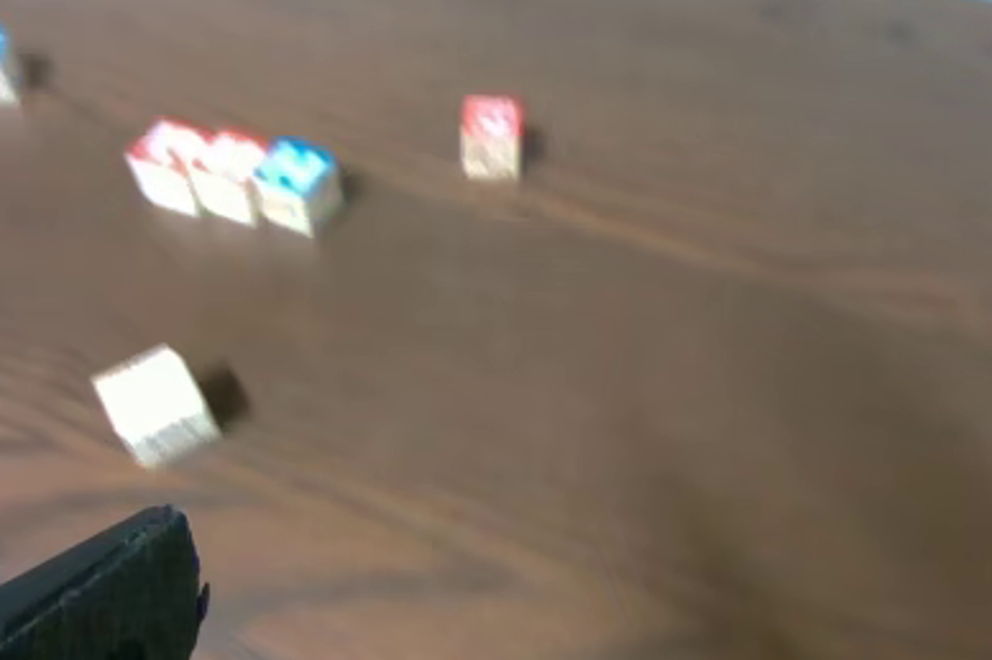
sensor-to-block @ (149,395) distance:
32.6 centimeters
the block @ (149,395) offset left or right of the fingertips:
17.4 centimeters left
